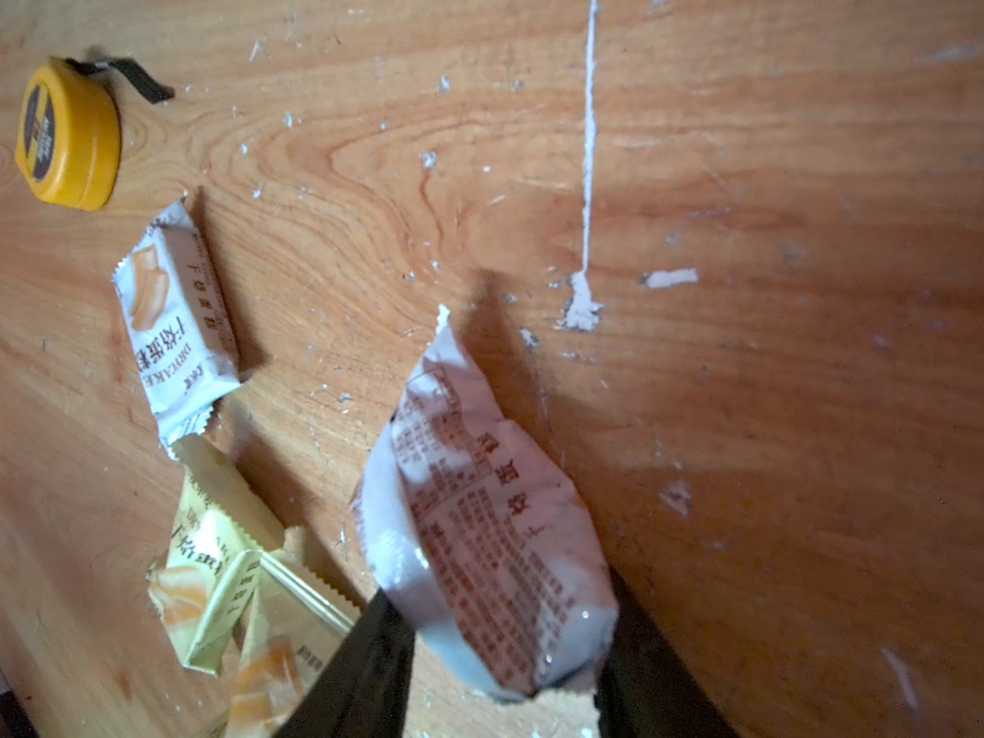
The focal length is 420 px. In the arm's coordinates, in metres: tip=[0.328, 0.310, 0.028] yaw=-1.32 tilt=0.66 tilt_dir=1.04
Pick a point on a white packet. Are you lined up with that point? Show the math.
White packet: pixel (478, 536)
Going straight down, the gripper lands at: (528, 568)
Error right in the image: about 0.005 m (measured in the arm's xy plane; from this camera angle, the point appears left of the landing spot)
Error up in the image: about 0.020 m
Image right, in the arm's axes = (cos(yaw), sin(yaw)) = (cos(-1.32), sin(-1.32)) = (0.248, -0.969)
Image up, in the arm's axes = (-sin(yaw), cos(yaw)) = (0.969, 0.248)
Move = error right * image right + error up * image up = 0.005 * (0.248, -0.969) + 0.020 * (0.969, 0.248) = (0.021, 0.000) m
Target = tip + move = (0.328, 0.310) + (0.021, 0.000) = (0.349, 0.310) m
Distance to move = sqrt(0.021^2 + 0.000^2) = 0.021 m
Lined up (within 0.02 m)? 0.021 >= 0.02, so no
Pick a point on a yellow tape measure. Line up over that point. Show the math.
Yellow tape measure: pixel (67, 139)
Going straight down, the gripper lands at: (528, 568)
Error right in the image: about -0.222 m
Error up in the image: about 0.140 m
Image right, in the arm's axes = (cos(yaw), sin(yaw)) = (cos(-1.32), sin(-1.32)) = (0.248, -0.969)
Image up, in the arm's axes = (-sin(yaw), cos(yaw)) = (0.969, 0.248)
Move = error right * image right + error up * image up = -0.222 * (0.248, -0.969) + 0.140 * (0.969, 0.248) = (0.081, 0.250) m
Target = tip + move = (0.328, 0.310) + (0.081, 0.250) = (0.409, 0.560) m
Distance to move = sqrt(0.081^2 + 0.250^2) = 0.263 m
Lined up already (within 0.02 m)? 0.263 >= 0.02, so no
